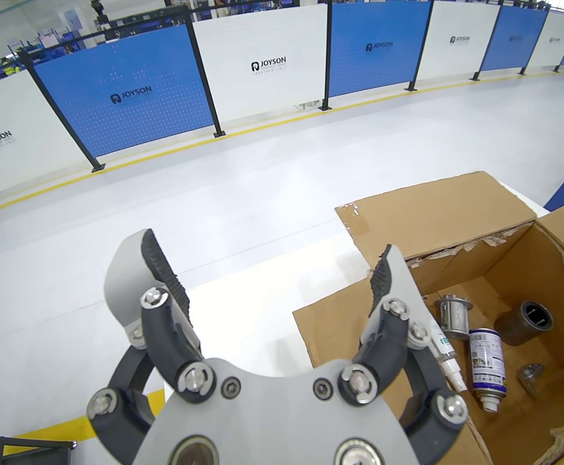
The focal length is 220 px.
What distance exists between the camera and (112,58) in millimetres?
1862

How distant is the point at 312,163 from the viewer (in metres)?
2.05

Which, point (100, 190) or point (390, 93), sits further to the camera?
point (390, 93)

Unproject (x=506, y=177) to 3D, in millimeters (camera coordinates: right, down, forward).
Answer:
(1864, -462, 1747)

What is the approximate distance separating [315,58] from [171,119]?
1792 millimetres

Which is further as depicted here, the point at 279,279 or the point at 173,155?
the point at 173,155

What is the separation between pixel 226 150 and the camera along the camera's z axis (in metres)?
2.36

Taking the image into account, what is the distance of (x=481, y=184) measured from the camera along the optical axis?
1.236ft

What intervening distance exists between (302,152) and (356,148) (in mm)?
532

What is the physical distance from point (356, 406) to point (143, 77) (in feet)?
9.49

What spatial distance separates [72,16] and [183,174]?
413.9cm

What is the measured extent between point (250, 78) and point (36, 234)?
2.59 meters

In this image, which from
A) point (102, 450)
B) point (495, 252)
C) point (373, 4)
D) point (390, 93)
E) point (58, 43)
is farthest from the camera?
point (390, 93)

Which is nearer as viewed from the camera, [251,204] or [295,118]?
[251,204]

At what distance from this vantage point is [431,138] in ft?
7.23

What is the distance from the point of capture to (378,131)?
7.800 feet

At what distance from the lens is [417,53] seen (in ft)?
9.32

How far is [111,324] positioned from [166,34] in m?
2.48

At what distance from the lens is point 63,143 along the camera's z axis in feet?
6.95

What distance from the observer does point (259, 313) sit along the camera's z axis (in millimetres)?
418

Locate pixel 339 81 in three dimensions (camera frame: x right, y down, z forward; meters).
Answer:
(0.733, -1.914, 2.765)

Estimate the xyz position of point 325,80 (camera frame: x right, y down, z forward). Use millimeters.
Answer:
(533, -1876, 2693)

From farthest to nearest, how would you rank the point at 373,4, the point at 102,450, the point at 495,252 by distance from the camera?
the point at 373,4, the point at 102,450, the point at 495,252
